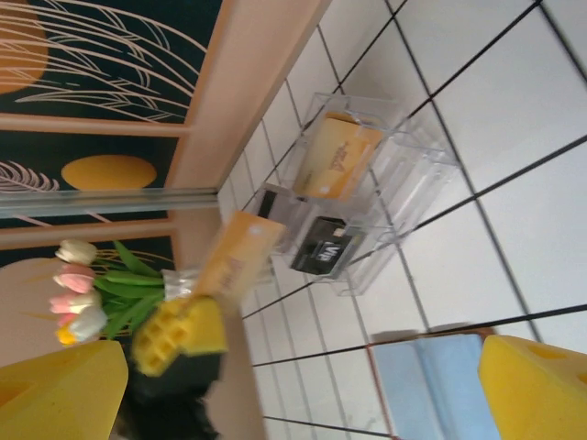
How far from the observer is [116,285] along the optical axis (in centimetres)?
50.0

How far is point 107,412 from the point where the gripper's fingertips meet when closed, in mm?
48

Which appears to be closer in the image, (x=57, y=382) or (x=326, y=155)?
(x=57, y=382)

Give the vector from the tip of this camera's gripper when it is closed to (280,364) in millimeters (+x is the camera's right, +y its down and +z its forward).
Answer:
(-25, 217, 552)

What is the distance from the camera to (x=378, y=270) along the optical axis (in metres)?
0.403

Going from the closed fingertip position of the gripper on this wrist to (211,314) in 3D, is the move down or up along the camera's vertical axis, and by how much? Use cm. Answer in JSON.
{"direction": "down", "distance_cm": 3.0}

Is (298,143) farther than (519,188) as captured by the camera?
Yes

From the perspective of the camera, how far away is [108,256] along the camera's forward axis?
79.2 centimetres

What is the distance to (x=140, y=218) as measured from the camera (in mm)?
854

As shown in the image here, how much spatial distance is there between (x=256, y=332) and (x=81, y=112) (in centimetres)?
49.9

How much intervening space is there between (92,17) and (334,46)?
11.50 inches

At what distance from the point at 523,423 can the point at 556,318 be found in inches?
8.74

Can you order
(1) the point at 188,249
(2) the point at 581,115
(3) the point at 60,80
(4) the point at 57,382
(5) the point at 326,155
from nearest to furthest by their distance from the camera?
(4) the point at 57,382 < (2) the point at 581,115 < (5) the point at 326,155 < (3) the point at 60,80 < (1) the point at 188,249

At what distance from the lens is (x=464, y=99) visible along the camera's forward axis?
0.976 ft

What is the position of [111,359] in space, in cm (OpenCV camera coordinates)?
(-4.4, 3.3, 8.7)

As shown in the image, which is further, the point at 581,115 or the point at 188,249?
the point at 188,249

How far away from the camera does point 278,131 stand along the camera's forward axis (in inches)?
22.94

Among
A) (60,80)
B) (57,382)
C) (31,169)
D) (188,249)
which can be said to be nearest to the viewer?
(57,382)

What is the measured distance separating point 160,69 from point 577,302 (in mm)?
553

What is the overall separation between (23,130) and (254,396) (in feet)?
2.152

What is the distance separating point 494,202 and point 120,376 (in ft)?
0.932

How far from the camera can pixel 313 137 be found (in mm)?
318

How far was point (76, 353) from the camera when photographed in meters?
0.081

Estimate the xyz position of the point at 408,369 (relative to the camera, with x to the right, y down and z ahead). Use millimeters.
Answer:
(114, 145, 357)

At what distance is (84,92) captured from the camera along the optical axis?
20.91 inches

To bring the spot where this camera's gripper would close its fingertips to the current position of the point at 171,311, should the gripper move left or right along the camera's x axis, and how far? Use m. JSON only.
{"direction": "left", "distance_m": 0.089}

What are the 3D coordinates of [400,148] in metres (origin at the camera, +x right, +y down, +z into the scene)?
(0.105, -0.073, 0.355)
